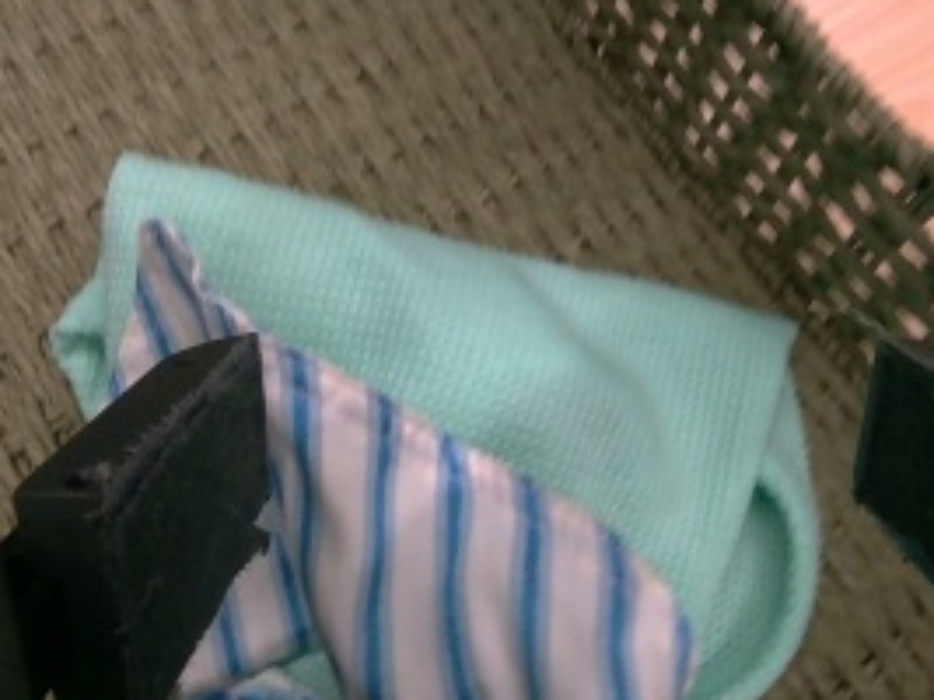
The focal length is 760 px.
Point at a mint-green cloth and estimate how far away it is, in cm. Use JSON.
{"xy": [508, 330], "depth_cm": 16.3}
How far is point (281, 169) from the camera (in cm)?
20.7
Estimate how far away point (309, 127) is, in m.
0.21
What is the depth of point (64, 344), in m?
0.18
